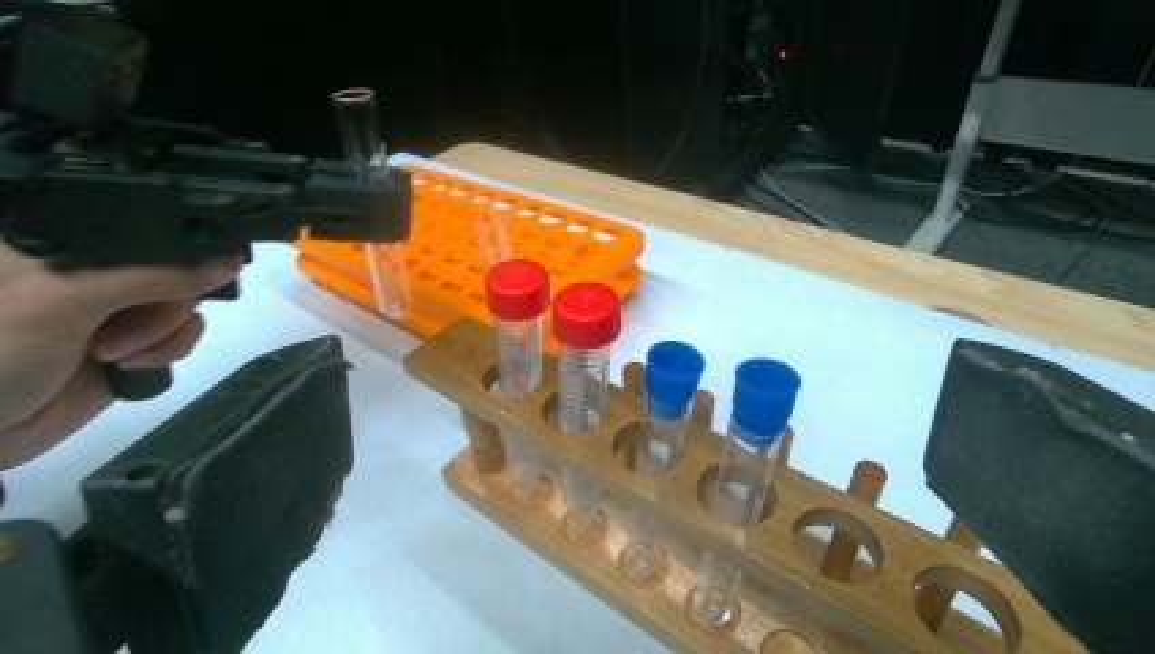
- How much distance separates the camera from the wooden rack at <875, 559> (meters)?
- 0.16 m
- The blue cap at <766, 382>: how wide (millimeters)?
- 15 mm
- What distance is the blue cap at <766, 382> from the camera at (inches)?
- 6 in
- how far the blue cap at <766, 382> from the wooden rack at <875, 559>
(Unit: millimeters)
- 56 mm
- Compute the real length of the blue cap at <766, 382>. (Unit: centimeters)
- 2 cm
